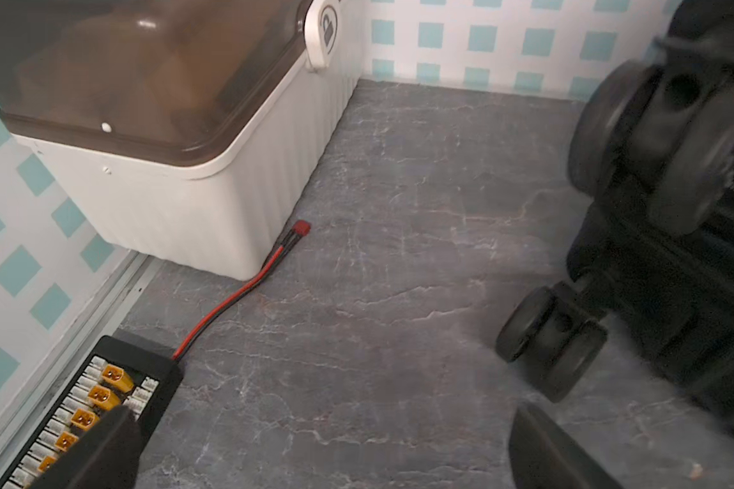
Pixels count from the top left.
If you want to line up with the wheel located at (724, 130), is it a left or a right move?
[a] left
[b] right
[b] right
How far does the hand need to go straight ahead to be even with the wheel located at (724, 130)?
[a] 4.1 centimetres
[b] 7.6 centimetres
[b] 7.6 centimetres
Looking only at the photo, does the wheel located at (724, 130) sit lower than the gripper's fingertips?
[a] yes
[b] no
[b] no
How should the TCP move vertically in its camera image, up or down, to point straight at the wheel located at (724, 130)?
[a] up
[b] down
[a] up
